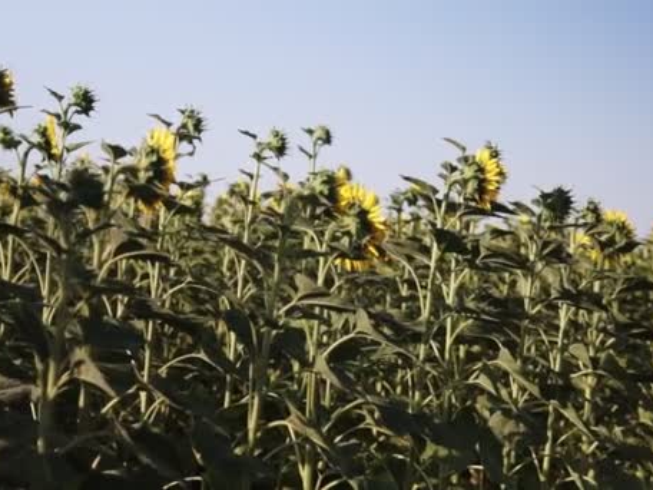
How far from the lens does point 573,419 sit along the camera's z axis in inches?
113

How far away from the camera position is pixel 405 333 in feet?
9.37

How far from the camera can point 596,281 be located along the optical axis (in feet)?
13.0

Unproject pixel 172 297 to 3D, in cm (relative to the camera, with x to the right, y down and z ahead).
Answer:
(-60, 20, 366)

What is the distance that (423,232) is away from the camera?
6110 mm

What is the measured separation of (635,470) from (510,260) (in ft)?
7.18

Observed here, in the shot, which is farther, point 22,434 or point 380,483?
point 380,483

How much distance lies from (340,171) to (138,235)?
1.35m

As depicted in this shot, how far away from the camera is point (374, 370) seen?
145 inches

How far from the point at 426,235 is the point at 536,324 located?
6.65 ft

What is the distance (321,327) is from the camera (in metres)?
3.29

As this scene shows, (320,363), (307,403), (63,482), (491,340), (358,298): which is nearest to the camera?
(63,482)

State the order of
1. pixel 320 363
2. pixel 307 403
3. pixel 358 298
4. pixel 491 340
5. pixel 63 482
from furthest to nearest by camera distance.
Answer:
pixel 358 298 → pixel 491 340 → pixel 307 403 → pixel 320 363 → pixel 63 482

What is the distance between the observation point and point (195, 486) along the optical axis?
11.1 ft

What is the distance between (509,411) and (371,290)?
2.21 meters

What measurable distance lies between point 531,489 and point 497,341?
0.63m

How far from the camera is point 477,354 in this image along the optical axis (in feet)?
15.4

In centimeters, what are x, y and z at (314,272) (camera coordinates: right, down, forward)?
(-6, 13, 451)

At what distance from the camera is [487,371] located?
2956 mm

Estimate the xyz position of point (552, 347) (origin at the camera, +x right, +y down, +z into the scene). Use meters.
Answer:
(0.95, 0.43, 3.94)

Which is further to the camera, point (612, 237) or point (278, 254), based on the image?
point (612, 237)

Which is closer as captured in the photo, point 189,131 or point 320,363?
point 320,363

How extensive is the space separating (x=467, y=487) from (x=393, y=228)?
1.98m
